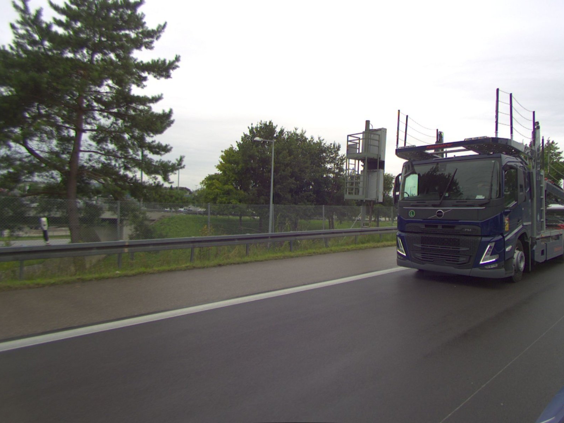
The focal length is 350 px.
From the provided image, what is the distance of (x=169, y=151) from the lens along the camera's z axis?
15.7 meters

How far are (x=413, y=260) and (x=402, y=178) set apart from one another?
2.09 meters

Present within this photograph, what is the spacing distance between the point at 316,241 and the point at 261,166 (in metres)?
23.7

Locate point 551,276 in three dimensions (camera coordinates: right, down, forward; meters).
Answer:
(6.15, 1.44, 7.71)

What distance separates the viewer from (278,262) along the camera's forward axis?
10.4 metres

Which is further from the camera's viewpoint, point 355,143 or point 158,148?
point 355,143

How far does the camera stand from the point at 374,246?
14.9m

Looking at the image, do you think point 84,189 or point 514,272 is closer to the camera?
point 514,272

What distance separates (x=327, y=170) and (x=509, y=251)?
4085cm

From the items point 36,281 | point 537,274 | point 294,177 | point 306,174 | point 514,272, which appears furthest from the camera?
point 306,174

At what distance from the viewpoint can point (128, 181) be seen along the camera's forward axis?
44.8 ft

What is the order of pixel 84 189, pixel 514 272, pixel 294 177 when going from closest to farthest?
pixel 514 272 < pixel 84 189 < pixel 294 177

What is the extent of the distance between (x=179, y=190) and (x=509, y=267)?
11.6m

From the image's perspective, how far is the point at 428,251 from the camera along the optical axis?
7971 millimetres

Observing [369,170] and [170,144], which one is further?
[369,170]

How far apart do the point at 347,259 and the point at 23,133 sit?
399 inches

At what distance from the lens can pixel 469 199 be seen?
23.4 ft

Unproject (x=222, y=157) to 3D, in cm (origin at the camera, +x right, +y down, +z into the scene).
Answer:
(-658, -575, 3909)

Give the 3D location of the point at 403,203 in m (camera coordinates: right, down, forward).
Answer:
(3.05, -0.19, 8.62)

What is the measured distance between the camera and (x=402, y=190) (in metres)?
8.97

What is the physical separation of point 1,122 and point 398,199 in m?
11.8

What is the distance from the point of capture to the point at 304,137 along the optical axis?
1906 inches

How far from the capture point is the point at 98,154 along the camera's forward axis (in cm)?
1336
